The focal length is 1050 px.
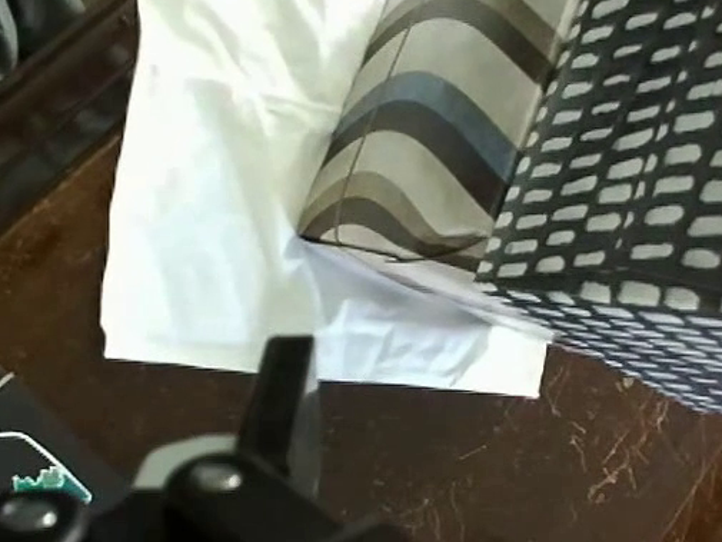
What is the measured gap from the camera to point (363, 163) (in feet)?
1.286

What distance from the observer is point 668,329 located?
0.864 ft

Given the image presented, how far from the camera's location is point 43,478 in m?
0.361

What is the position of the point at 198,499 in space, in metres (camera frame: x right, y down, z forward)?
(-0.017, 0.024, 0.113)

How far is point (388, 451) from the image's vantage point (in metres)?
0.458

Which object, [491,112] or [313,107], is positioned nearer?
[491,112]

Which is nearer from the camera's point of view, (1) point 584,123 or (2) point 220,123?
(1) point 584,123

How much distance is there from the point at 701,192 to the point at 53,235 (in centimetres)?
23.4

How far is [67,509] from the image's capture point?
0.112 m

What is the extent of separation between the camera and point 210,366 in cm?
41.2

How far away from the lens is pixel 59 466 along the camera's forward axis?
1.193 feet

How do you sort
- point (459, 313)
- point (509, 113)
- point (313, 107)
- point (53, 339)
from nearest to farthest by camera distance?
point (509, 113)
point (53, 339)
point (313, 107)
point (459, 313)

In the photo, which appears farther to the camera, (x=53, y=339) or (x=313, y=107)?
(x=313, y=107)

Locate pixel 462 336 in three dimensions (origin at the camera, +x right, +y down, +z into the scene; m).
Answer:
(0.046, 0.029, 0.466)

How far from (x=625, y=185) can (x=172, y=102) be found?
19.0 centimetres

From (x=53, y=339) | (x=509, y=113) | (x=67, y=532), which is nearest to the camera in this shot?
(x=67, y=532)

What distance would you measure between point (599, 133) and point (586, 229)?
3.2 cm

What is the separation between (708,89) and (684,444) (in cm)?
31.9

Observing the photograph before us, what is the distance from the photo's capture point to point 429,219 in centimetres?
34.4

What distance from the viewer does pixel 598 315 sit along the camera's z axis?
0.279m

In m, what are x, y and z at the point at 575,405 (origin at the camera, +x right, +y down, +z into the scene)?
(0.104, 0.065, 0.506)

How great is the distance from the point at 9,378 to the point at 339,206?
13.2 centimetres
